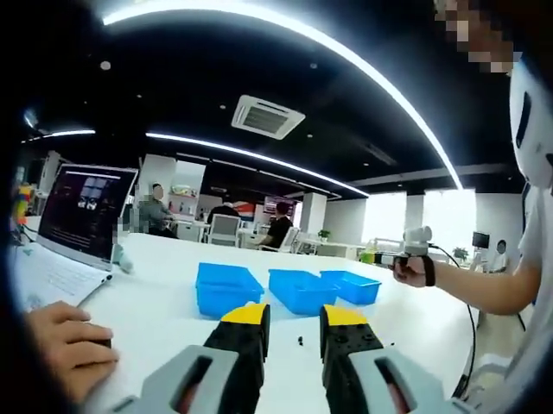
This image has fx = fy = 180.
Looking at this photo, what's the depth of the surface at (378, 157)? Answer in metres.

3.16 meters

Find the distance between the surface at (312, 267) and the camera. Answer in metres.

0.86 meters

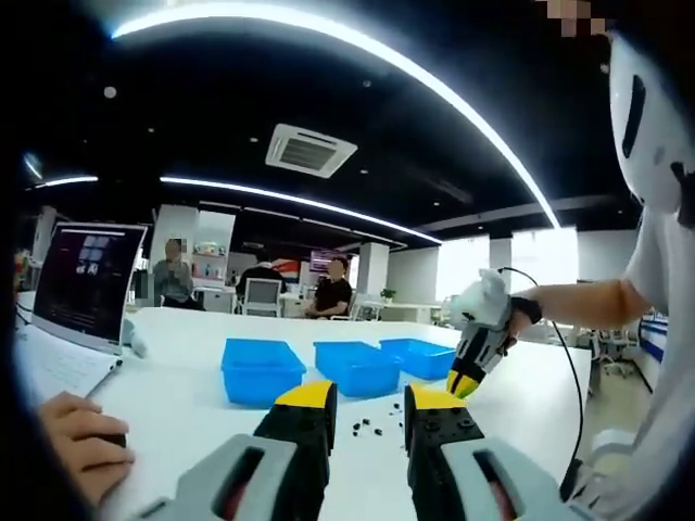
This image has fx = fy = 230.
Looking at this photo, what's the depth of the surface at (189, 254)? Answer in metres.

3.18 meters

Find the distance between the surface at (468, 172) and the camera. Answer in metres.

2.68 meters

